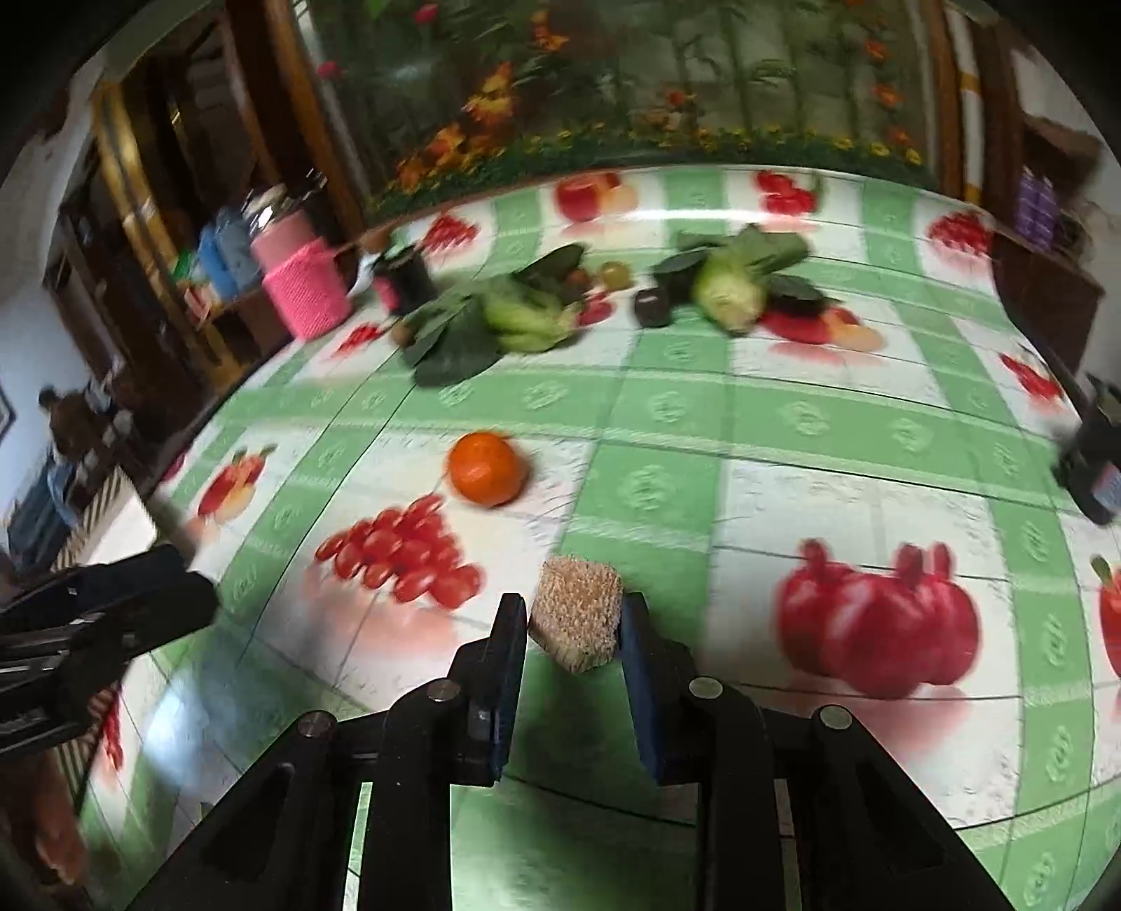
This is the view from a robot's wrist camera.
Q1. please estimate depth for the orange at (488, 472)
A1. approx. 16.8 cm

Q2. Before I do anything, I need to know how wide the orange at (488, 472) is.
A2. approx. 3.3 cm

